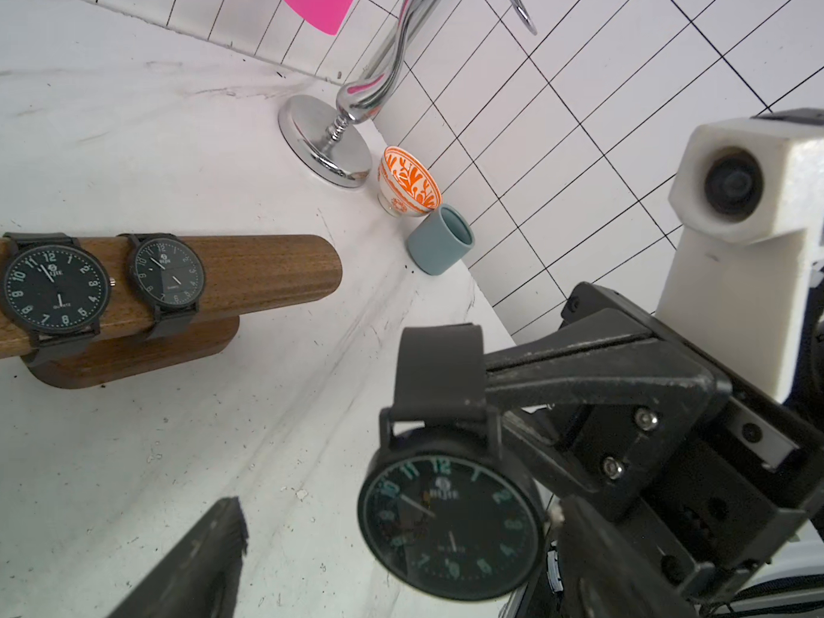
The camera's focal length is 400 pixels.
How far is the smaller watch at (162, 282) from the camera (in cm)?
21.1
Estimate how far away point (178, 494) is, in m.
0.251
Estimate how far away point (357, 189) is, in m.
0.598
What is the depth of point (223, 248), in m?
0.263
